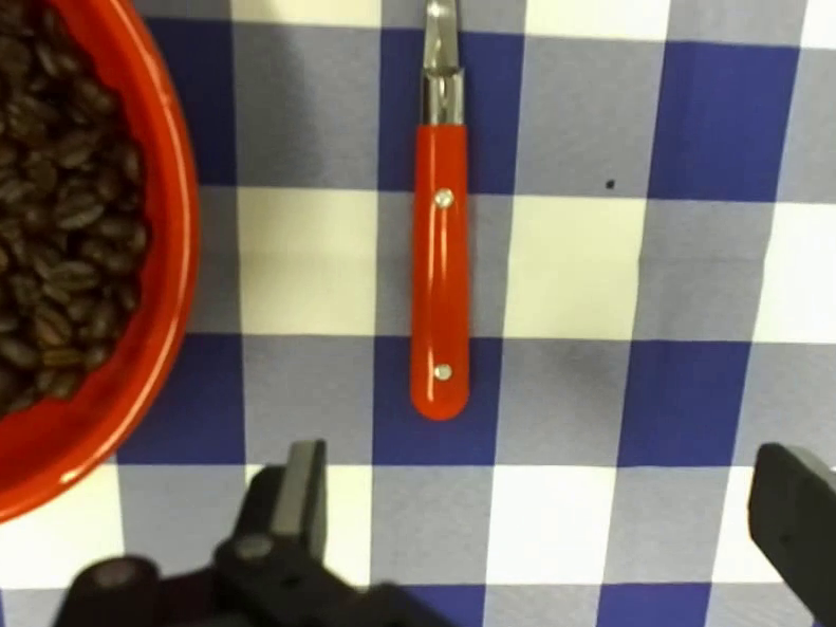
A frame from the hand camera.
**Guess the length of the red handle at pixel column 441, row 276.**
8.6 centimeters.

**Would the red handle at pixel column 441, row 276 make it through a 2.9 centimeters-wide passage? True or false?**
True.

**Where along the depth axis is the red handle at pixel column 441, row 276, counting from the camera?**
22.4 centimeters.

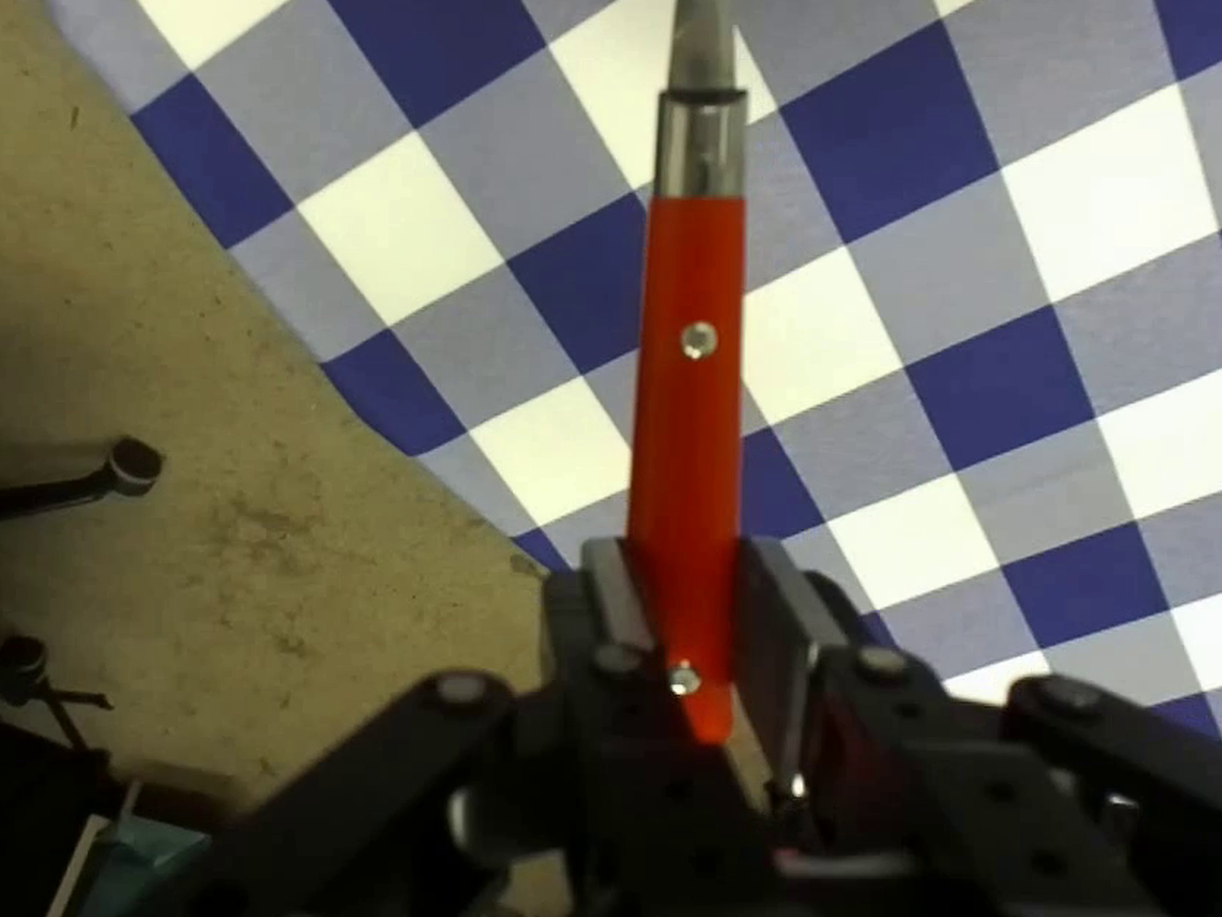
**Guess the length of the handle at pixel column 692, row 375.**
6.8 centimeters.

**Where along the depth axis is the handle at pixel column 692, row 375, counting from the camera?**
15.5 centimeters.

